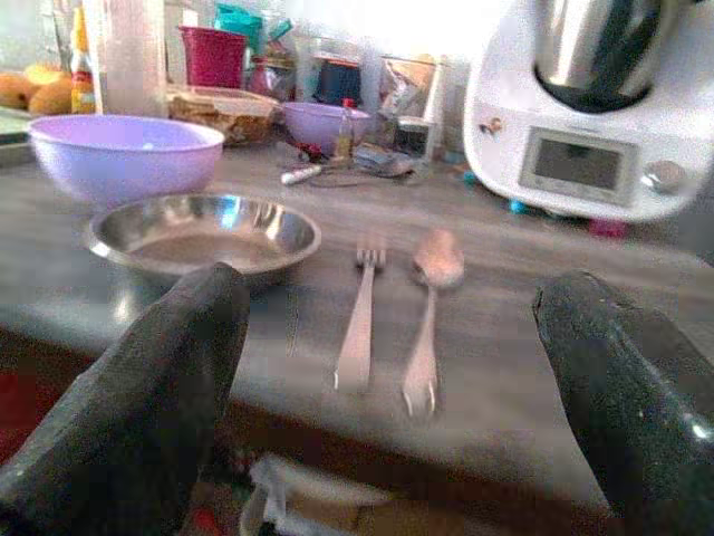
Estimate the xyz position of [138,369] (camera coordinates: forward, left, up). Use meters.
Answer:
(0.062, 0.030, -0.014)

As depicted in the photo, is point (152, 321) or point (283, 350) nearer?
point (152, 321)

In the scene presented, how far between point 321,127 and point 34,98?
37.2 cm

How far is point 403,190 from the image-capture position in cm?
55.6

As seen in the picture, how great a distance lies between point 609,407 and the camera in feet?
0.234

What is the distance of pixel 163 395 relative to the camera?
62 millimetres

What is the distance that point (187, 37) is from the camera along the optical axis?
69.7 centimetres

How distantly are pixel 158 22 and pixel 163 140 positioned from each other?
24.1 cm

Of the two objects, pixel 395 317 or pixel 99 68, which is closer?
pixel 395 317

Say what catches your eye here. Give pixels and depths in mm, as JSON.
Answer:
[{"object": "spoon", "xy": [431, 317], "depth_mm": 280}, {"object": "fork", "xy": [359, 318], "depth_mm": 261}]

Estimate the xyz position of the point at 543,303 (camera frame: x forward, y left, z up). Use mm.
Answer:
(98, -41, -9)

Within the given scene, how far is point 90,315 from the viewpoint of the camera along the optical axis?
0.759 feet

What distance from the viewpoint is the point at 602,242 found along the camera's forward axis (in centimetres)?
49.4

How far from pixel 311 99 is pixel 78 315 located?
2.187ft

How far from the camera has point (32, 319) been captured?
222 mm

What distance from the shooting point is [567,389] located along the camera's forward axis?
0.086 meters

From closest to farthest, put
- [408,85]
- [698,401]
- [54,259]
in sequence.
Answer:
[698,401] < [54,259] < [408,85]

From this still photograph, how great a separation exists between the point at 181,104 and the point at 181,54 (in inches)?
7.38
